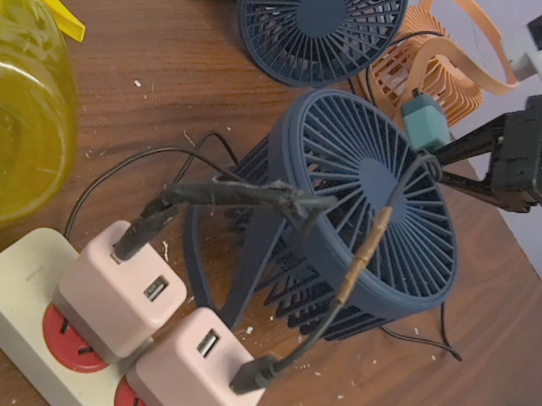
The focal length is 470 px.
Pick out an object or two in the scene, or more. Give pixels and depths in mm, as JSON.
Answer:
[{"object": "strip", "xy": [13, 275], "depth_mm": 190}]

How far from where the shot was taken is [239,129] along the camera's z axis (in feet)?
1.272

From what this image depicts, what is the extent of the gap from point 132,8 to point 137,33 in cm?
2.4

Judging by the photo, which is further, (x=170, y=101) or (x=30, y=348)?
(x=170, y=101)

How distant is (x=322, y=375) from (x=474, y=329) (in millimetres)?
220

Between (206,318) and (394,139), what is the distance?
17.5cm

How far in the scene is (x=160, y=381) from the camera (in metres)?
0.183

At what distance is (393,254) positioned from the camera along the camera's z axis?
0.855 feet

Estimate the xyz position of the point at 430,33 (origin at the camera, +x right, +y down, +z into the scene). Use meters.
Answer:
(0.148, -0.153, 0.521)

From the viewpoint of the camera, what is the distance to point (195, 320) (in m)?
0.180

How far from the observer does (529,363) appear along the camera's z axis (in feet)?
1.708

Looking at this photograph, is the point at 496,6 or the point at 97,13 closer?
the point at 97,13

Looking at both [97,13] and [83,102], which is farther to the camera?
[97,13]

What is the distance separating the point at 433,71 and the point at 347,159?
0.951 ft

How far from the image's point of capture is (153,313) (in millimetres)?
172

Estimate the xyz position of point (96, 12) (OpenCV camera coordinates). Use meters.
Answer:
(-0.133, -0.132, 0.345)

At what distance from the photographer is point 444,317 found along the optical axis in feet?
1.485

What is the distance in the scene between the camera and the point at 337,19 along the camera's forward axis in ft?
1.356
